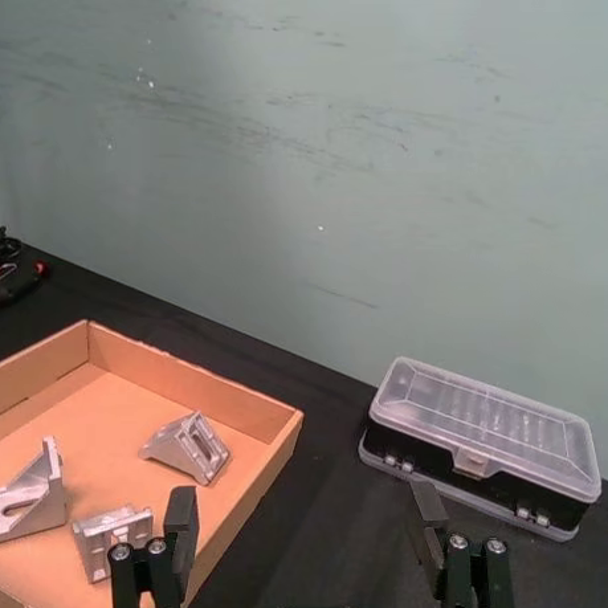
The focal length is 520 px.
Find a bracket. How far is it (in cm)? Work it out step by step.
Position in the image: (187, 444)
Opposite edges: (162, 428), (212, 478)
Size in the image = sqrt((212 - 162)**2 + (478 - 428)**2) = 71 px
Actual size ~ 4.9 cm
Depth = focal length * actual size / size in the image = 520 * 4.9 / 71 = 35.9 cm
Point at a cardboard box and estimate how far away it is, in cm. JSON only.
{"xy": [89, 387], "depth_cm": 42.0}
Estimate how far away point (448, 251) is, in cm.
67.0
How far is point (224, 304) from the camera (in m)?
0.88
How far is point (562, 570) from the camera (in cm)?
33.6
